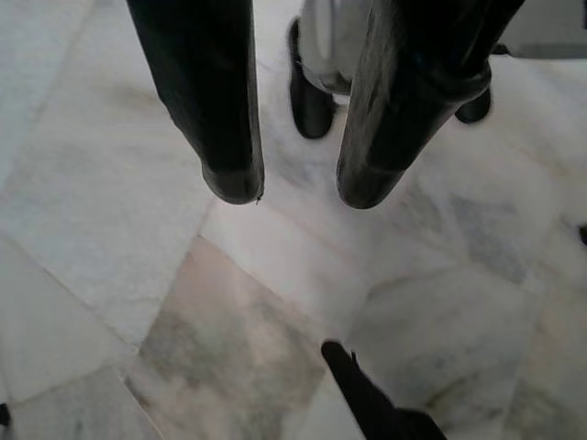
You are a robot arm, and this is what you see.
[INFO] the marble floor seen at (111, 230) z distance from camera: 0.610 m
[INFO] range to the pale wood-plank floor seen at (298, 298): Pale wood-plank floor not visible
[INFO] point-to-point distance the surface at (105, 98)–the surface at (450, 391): 0.759 m
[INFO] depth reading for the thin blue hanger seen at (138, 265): No thin blue hanger in this image
